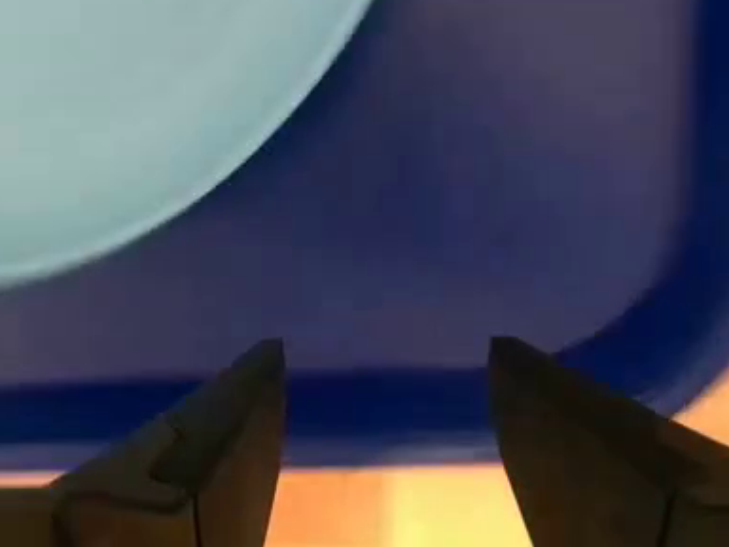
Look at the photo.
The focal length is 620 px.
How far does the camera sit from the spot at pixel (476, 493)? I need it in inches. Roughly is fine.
8 inches
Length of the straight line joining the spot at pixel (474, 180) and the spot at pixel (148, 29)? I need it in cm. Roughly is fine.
10 centimeters
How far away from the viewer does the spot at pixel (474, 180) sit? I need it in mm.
168 millimeters
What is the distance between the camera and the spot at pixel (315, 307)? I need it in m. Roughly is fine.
0.18 meters
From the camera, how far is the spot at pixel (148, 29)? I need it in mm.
155 millimeters
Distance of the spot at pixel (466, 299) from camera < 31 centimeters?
yes
